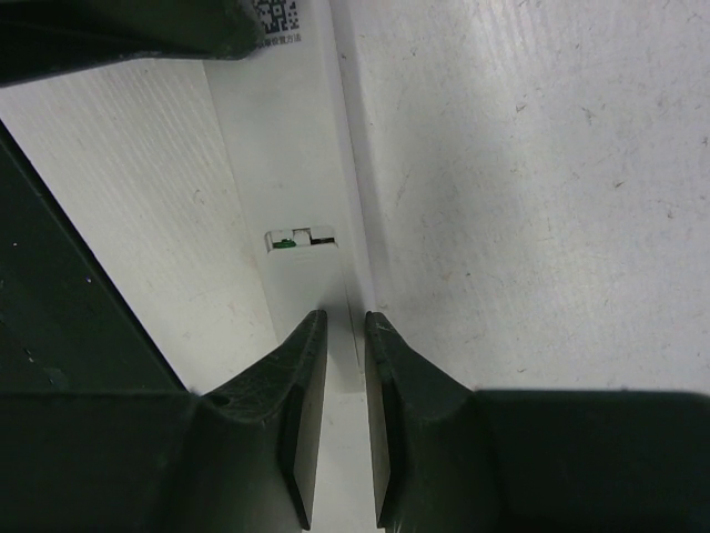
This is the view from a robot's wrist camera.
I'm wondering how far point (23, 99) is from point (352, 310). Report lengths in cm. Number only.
14.2
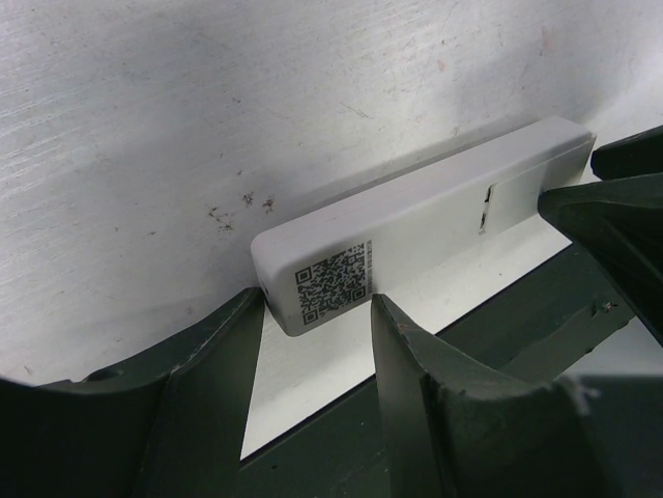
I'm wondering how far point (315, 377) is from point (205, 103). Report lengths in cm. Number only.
12.8
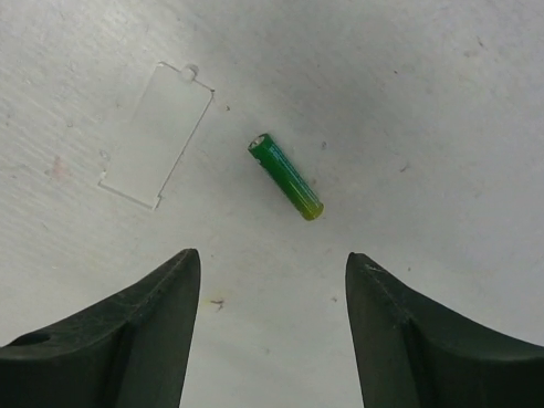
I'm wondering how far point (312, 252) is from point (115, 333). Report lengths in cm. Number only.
14.3
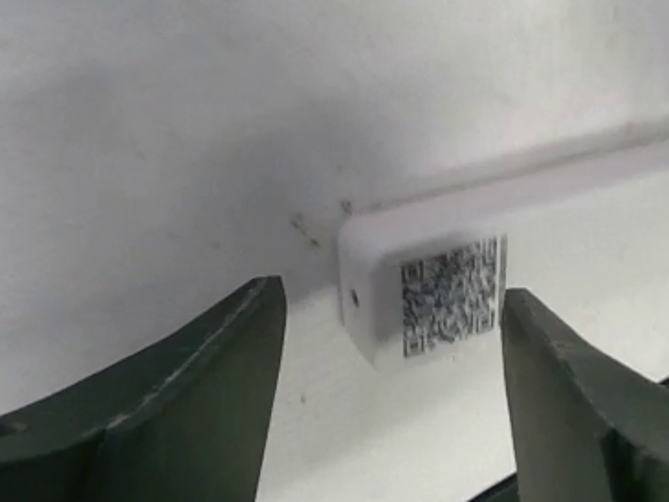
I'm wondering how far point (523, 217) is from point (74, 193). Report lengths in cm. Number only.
9.6
